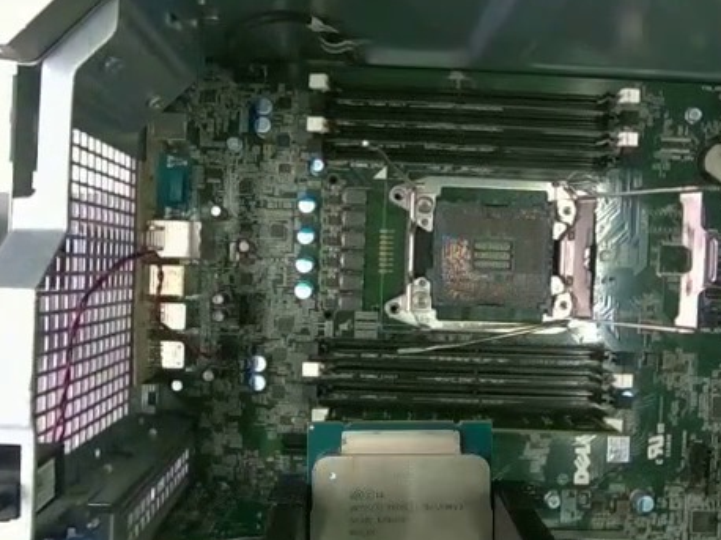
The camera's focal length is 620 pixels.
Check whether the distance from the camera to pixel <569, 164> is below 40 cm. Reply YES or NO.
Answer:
YES
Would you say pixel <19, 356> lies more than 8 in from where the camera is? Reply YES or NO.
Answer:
NO
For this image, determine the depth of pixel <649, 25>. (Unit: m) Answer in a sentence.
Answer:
From the viewpoint of this photo, pixel <649, 25> is 0.249 m away.
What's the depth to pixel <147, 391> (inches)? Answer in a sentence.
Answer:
The camera is separated from pixel <147, 391> by 11.1 in.
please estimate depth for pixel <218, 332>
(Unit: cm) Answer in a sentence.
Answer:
Relative to the camera, pixel <218, 332> sits at a depth of 30.9 cm.
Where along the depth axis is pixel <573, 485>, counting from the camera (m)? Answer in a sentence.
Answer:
Along the camera's viewing axis, pixel <573, 485> is 0.312 m out.
